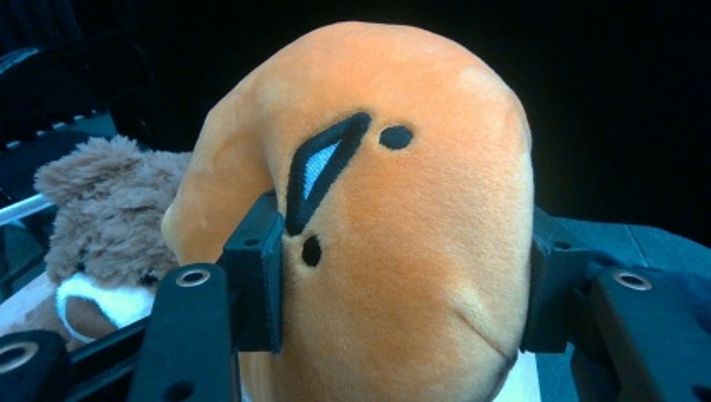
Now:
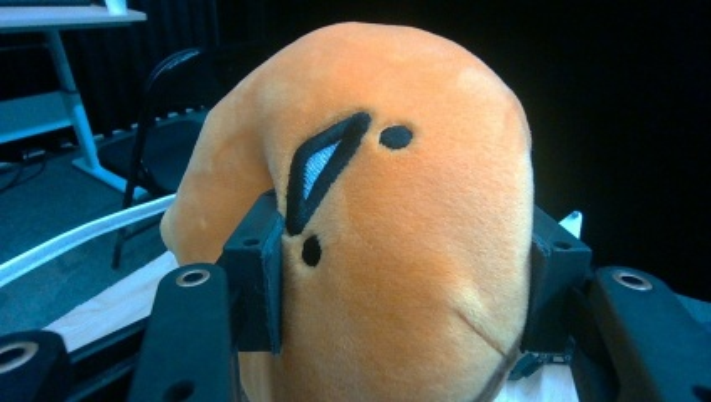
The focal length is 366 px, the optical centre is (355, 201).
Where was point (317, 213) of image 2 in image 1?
moved
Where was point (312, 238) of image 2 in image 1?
moved
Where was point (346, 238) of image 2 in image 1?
moved
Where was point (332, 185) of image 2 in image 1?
moved
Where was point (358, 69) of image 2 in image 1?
moved
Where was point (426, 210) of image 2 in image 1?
moved
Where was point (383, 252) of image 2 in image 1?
moved
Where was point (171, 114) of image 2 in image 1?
[57, 125]
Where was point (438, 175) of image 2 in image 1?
moved
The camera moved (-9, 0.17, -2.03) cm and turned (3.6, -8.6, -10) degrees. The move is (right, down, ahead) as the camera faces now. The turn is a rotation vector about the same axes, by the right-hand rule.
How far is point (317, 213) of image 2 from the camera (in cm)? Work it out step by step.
Same point in image 1: it moved, so can't triangulate
Depth ≈ 8.1 cm
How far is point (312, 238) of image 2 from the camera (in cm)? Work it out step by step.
Same point in image 1: it moved, so can't triangulate
Depth ≈ 8.1 cm
